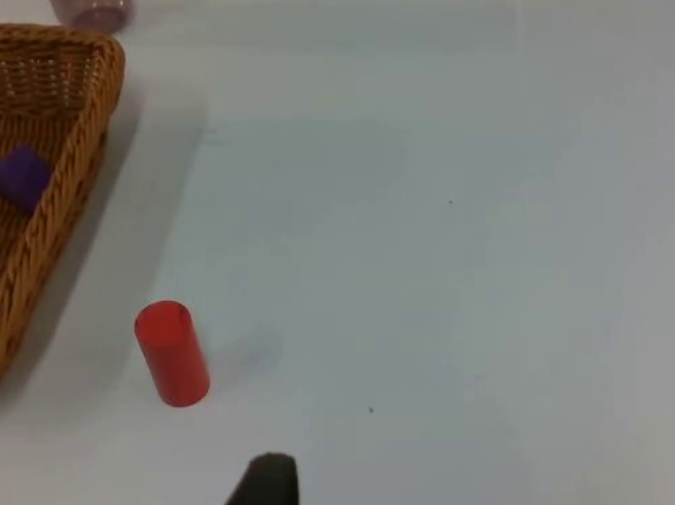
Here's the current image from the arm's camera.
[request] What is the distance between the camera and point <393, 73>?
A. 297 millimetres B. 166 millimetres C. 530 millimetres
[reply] C.
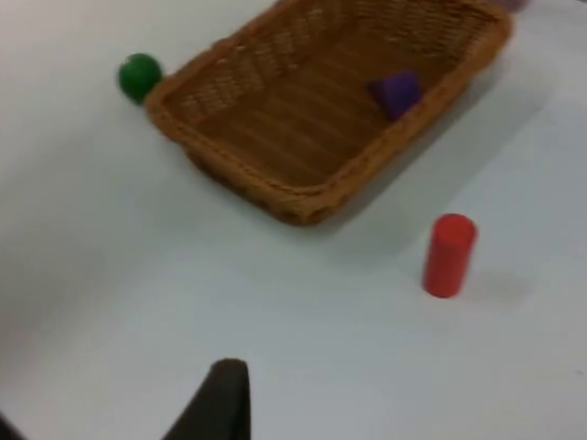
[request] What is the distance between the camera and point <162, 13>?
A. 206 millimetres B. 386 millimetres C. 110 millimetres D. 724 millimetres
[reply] D.
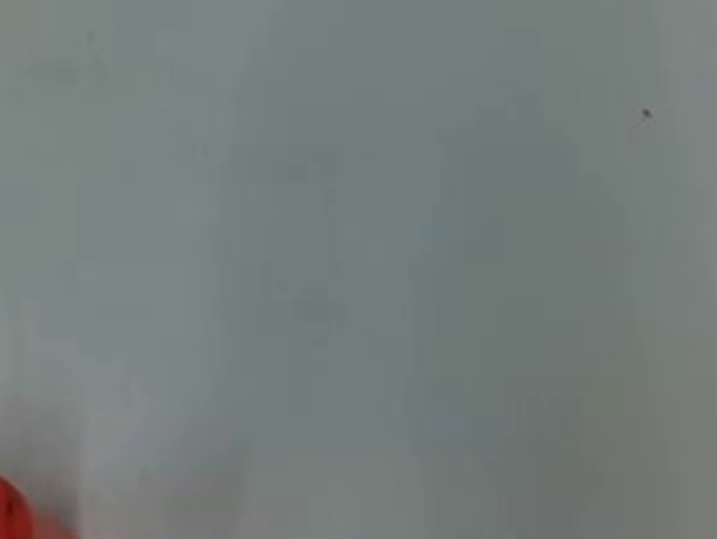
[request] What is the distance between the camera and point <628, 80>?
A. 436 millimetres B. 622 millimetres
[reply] A.
